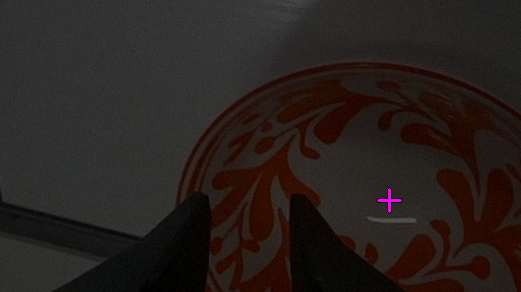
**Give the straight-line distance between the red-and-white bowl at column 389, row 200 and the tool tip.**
7.6 centimetres.

